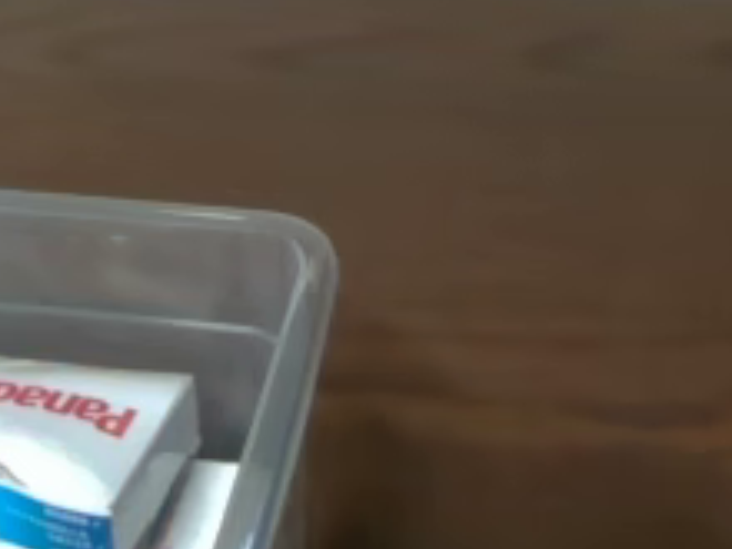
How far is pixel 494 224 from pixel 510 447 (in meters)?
0.113

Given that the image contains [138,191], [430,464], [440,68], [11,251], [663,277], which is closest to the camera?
[11,251]

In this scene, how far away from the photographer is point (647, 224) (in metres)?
0.416

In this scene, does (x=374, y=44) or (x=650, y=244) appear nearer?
(x=650, y=244)

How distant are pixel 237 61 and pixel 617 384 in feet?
0.881

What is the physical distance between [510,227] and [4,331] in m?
0.200

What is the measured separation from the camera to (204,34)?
1.815 feet

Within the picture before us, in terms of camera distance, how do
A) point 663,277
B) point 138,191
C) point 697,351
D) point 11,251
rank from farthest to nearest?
point 138,191 > point 663,277 > point 697,351 > point 11,251

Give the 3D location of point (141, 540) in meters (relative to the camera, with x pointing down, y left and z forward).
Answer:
(0.060, 0.051, 0.256)

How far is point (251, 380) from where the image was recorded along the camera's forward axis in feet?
0.924

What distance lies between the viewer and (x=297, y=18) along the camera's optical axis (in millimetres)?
565

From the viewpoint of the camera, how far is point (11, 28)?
1.857ft

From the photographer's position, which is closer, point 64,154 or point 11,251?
point 11,251

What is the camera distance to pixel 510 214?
16.71 inches

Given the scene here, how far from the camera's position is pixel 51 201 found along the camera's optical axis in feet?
0.887

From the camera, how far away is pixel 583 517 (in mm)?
310

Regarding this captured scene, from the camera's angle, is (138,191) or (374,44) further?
(374,44)

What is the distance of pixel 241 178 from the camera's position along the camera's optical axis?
0.448 meters

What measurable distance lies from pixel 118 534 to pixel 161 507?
0.024 m

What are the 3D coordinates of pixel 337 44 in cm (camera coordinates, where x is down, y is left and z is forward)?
(-11.7, 1.4, 54.3)

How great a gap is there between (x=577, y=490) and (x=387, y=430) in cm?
5.9

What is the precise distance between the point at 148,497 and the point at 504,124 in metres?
0.272

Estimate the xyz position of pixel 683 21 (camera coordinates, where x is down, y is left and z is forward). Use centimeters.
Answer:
(-13.3, -16.7, 55.4)
